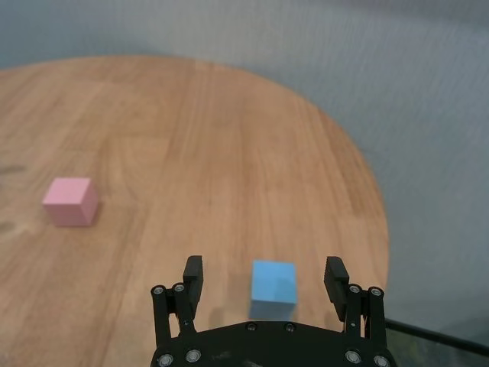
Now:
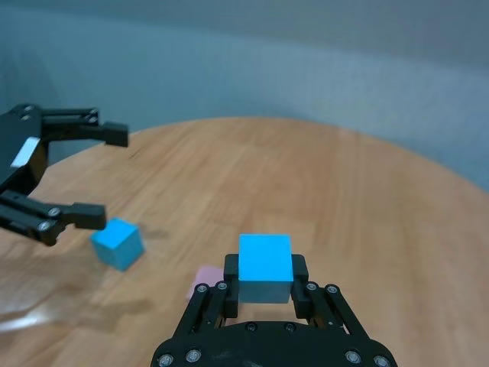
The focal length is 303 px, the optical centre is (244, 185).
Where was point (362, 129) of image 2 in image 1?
[215, 59]
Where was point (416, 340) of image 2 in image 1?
[242, 203]
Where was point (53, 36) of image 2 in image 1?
out of view
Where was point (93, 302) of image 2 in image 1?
out of view
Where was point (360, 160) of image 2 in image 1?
[211, 86]
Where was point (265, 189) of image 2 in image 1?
[123, 117]
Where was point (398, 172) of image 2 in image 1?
[242, 92]
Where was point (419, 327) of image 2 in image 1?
[245, 195]
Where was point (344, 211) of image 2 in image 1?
[194, 126]
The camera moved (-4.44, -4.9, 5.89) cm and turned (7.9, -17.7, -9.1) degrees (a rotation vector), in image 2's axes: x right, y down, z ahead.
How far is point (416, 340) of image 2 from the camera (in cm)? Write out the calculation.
In image 1: (242, 203)
Lens distortion: small
Without the rotation = (242, 203) rotated by (-7.9, 17.7, 9.1) degrees = (333, 255)
Shift in y = 255 - 340 = -85 px
Pixels from centre = 255 - 185 = 70 px
Depth = (focal length * move down - pixels from centre * move ahead) / shift = (303 * (-4.9) - 70 * 5.89) / (-85) = (-1484.7 - 412.3) / (-85) = -1897 / (-85) = 22.3 cm
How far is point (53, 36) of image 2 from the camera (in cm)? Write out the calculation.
In image 1: out of view, so can't triangulate
Depth by eye ~ 82.4 cm
